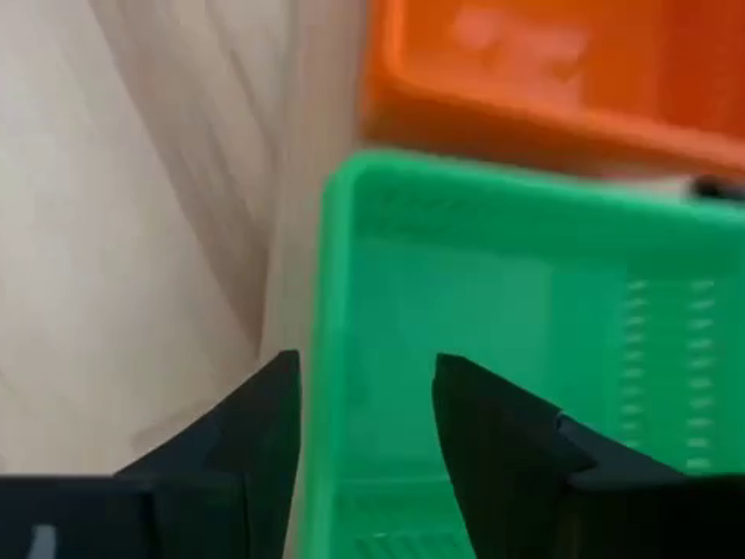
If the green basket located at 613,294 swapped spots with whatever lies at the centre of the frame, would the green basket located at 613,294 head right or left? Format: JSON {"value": "left"}
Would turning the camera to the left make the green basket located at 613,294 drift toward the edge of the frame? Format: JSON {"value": "yes"}
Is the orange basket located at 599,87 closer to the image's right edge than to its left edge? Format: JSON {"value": "yes"}
